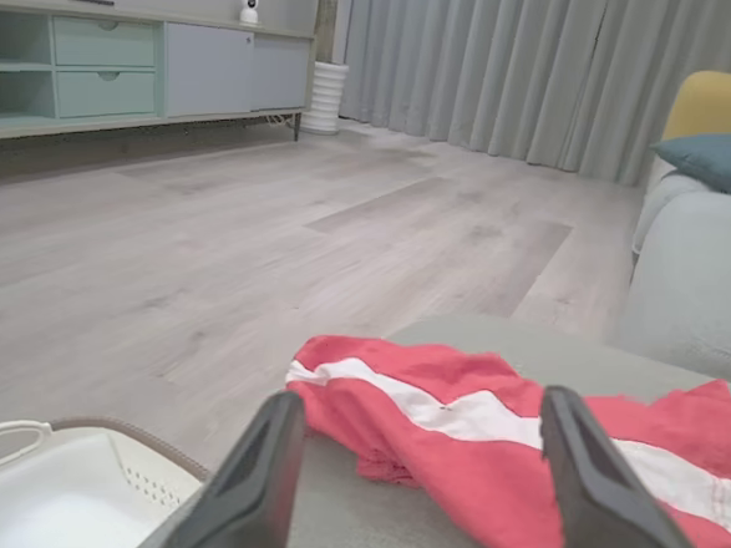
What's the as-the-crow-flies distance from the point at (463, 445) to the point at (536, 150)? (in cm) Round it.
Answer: 377 centimeters
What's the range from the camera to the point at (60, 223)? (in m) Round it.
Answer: 1.68 meters
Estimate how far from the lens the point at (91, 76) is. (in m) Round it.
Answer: 2.09 meters
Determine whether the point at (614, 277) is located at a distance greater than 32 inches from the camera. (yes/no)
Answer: Yes
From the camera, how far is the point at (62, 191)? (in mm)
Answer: 1942 millimeters
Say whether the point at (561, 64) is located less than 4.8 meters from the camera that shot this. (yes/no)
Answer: Yes
